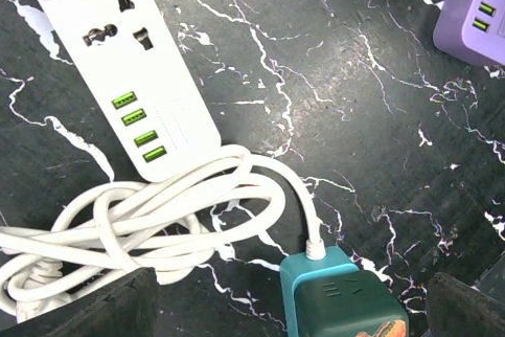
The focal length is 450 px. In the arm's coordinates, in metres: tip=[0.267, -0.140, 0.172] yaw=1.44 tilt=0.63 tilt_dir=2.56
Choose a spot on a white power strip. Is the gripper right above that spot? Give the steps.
White power strip: at (145, 87)
Where the gripper would land: (226, 189)
Gap right in the picture: about -0.040 m
Gap up in the picture: about 0.058 m
Picture right, in the arm's axes = (cos(yaw), sin(yaw)) = (cos(1.44), sin(1.44)) = (0.130, 0.991)
Picture up, in the arm's axes = (-sin(yaw), cos(yaw)) = (-0.991, 0.130)
Move = gap right * picture right + gap up * picture up = -0.040 * (0.130, 0.991) + 0.058 * (-0.991, 0.130) = (-0.063, -0.032) m
New position = tip + move = (0.267, -0.140) + (-0.063, -0.032) = (0.204, -0.172) m
Length of the move = sqrt((-0.063)^2 + (-0.032)^2) = 0.071 m
Lined up (within 0.02 m)? 0.071 >= 0.02, so no
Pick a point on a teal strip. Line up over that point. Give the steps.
Teal strip: at (306, 269)
Where the gripper would land: (226, 189)
Gap right in the picture: about 0.051 m
Gap up in the picture: about -0.059 m
Picture right, in the arm's axes = (cos(yaw), sin(yaw)) = (cos(1.44), sin(1.44)) = (0.130, 0.991)
Picture up, in the arm's axes = (-sin(yaw), cos(yaw)) = (-0.991, 0.130)
Move = gap right * picture right + gap up * picture up = 0.051 * (0.130, 0.991) + (-0.059) * (-0.991, 0.130) = (0.065, 0.043) m
New position = tip + move = (0.267, -0.140) + (0.065, 0.043) = (0.332, -0.097) m
Length of the move = sqrt(0.065^2 + 0.043^2) = 0.078 m
Lined up before moving (within 0.02 m)? 0.078 >= 0.02, so no
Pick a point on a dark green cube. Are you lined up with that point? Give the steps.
Dark green cube: at (349, 332)
Where the gripper would land: (226, 189)
Gap right in the picture: about 0.053 m
Gap up in the picture: about -0.069 m
Picture right, in the arm's axes = (cos(yaw), sin(yaw)) = (cos(1.44), sin(1.44)) = (0.130, 0.991)
Picture up, in the arm's axes = (-sin(yaw), cos(yaw)) = (-0.991, 0.130)
Move = gap right * picture right + gap up * picture up = 0.053 * (0.130, 0.991) + (-0.069) * (-0.991, 0.130) = (0.075, 0.044) m
New position = tip + move = (0.267, -0.140) + (0.075, 0.044) = (0.342, -0.096) m
Length of the move = sqrt(0.075^2 + 0.044^2) = 0.087 m
Lined up (within 0.02 m)? 0.087 >= 0.02, so no
